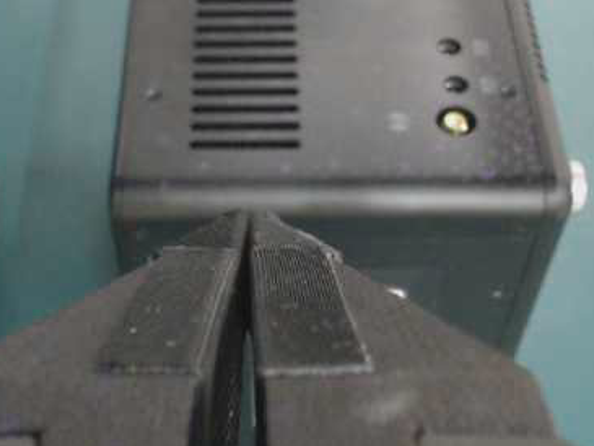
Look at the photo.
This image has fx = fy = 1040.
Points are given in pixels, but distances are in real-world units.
Operator: Between the point at (36, 95) and the point at (197, 62), how far is it?
Robot: 10.9 inches.
Operator: Which lies at the greater depth: the point at (57, 83) or the point at (10, 324)?
Robot: The point at (57, 83).
Operator: What's the depth to the point at (87, 126)?
Robot: 20.9 inches.
Operator: Camera-to-point at (197, 62) range?
Robot: 11.4 inches.
Operator: the point at (192, 191) vs the point at (38, 145), which is further away
Robot: The point at (38, 145).
Operator: What's the z-distance of the point at (36, 95) from the camera?
Robot: 21.4 inches.
